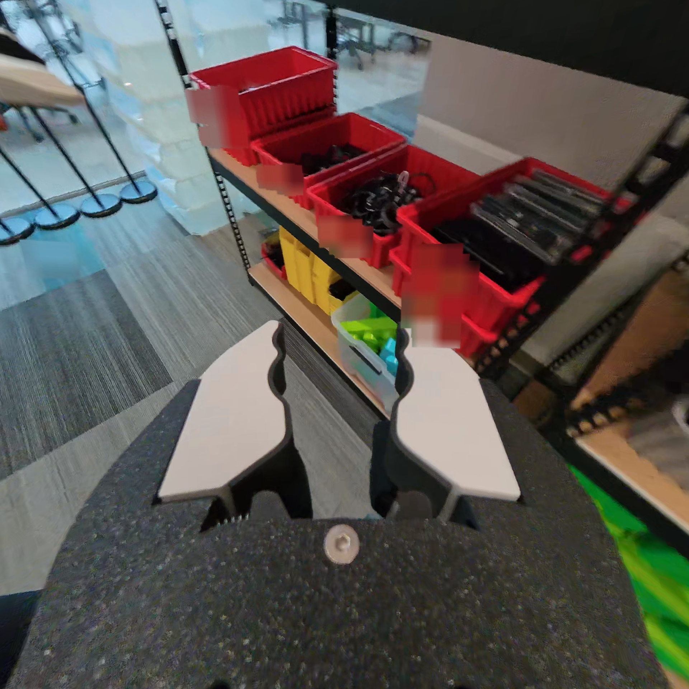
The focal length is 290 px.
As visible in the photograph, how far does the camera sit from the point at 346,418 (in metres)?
1.19

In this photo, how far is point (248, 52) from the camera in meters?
1.38

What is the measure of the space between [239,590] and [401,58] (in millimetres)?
5869

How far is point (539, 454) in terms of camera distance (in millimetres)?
69

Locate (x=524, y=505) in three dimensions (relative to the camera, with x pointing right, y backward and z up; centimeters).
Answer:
(3.7, -5.9, -3.3)

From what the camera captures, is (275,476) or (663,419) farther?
(663,419)

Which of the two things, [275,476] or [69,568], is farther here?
[275,476]

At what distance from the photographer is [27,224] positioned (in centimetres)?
176.8

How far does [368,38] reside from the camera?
3.98 m

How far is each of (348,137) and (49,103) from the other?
3.547 ft

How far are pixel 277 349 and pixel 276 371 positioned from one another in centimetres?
1.0

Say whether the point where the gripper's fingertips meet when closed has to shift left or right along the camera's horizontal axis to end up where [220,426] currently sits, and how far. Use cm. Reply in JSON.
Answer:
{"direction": "left", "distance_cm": 3.1}

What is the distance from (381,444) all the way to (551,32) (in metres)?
0.70

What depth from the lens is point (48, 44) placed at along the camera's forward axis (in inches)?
96.85

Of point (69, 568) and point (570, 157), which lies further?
point (570, 157)

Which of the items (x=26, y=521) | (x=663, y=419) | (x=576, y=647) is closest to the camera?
(x=576, y=647)

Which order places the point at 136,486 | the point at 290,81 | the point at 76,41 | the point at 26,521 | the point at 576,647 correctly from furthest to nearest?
the point at 76,41, the point at 26,521, the point at 290,81, the point at 136,486, the point at 576,647

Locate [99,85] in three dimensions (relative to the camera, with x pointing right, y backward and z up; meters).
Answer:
(-2.513, -2.966, 2.660)

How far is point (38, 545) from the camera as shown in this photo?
0.92m

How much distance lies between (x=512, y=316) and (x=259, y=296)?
1307mm

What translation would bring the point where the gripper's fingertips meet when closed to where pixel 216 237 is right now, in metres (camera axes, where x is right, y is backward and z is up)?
(-0.796, -1.664, 0.657)

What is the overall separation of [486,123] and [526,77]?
0.480 ft

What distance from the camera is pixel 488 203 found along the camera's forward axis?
587mm

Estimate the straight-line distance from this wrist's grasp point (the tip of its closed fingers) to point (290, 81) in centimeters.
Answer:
110.7

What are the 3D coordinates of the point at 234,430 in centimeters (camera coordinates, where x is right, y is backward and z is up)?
(-2.8, -7.4, -2.2)

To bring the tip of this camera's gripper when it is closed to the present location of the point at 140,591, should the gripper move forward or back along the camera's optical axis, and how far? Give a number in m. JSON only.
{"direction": "back", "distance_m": 0.099}

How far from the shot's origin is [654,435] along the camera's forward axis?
16.89 inches
